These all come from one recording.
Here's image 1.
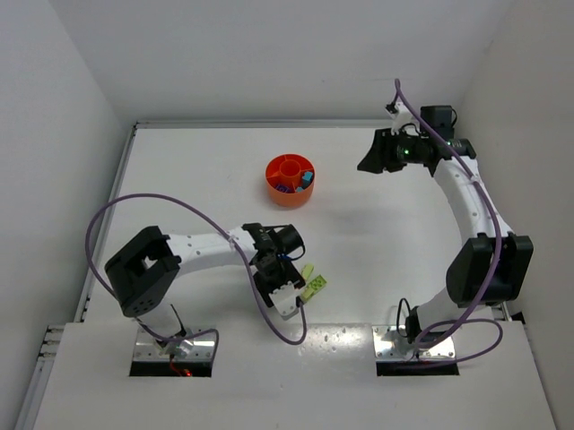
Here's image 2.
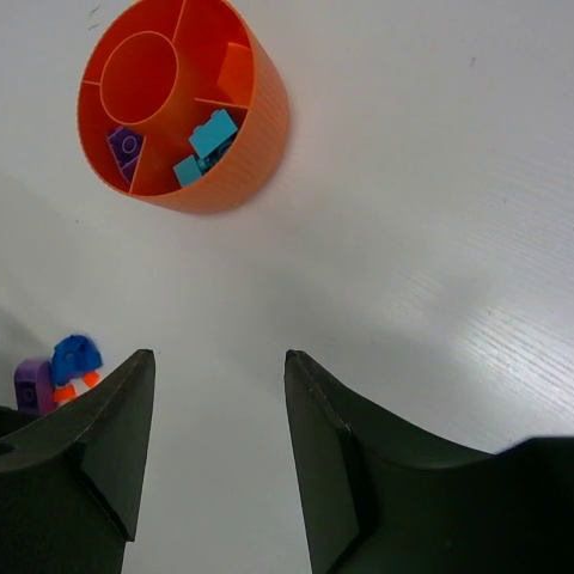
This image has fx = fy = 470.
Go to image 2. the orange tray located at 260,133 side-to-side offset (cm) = right: 2.8
